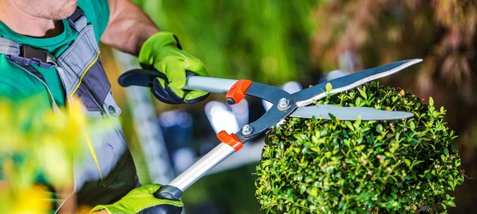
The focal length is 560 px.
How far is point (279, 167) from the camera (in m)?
0.872
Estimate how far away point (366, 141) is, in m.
0.830
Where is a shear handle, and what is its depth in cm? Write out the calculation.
Location: (189, 85)
Opposite edges: (119, 76), (232, 85)
Size in the image = √((232 - 119)² + (85 - 76)²) = 113 px
Real size ≈ 22.3 cm
Distance from the camera = focal length · real size / size in the image = 560 · 22.3 / 113 = 110.5 cm
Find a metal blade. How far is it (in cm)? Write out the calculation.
Location: (348, 113)
Opposite edges: (291, 113), (413, 115)
Size in the image = √((413 - 291)² + (115 - 113)²) = 122 px
Real size ≈ 18.6 cm
Distance from the camera = focal length · real size / size in the image = 560 · 18.6 / 122 = 85.4 cm
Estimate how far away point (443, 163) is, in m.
0.856
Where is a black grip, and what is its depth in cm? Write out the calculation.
Location: (140, 77)
Opposite edges: (117, 79), (165, 75)
Size in the image = √((165 - 117)² + (79 - 75)²) = 48 px
Real size ≈ 9.8 cm
Distance from the camera = focal length · real size / size in the image = 560 · 9.8 / 48 = 114.3 cm
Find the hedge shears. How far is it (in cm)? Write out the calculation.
Location: (271, 116)
Opposite edges: (121, 85), (421, 59)
Size in the image = √((421 - 121)² + (85 - 59)²) = 301 px
Real size ≈ 49.5 cm
Distance from the camera = focal length · real size / size in the image = 560 · 49.5 / 301 = 92.1 cm
